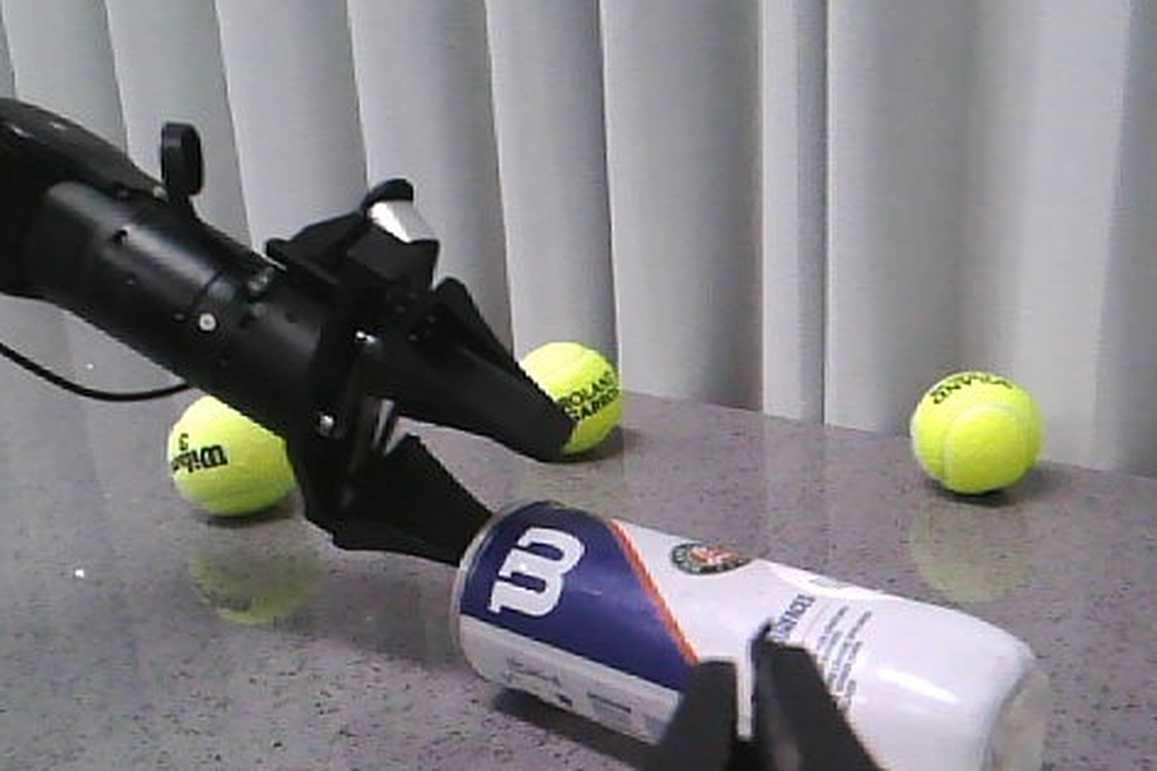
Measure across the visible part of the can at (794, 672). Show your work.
Physical size ≈ 21.0 cm
Edges: (468, 551), (1041, 765)
Size in pixels = √((1041 − 468)² + (765 − 551)²) = 612 px
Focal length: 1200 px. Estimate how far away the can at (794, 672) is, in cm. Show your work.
Distance = focal length × physical size / size in pixels = 1200 × 21.0 / 612 = 41.2 cm
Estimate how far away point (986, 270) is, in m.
0.716
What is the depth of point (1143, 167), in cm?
63.8
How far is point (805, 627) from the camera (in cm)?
37.1
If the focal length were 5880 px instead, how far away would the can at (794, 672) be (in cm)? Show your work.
Distance = focal length × physical size / size in pixels = 5880 × 21.0 / 612 = 201.8 cm
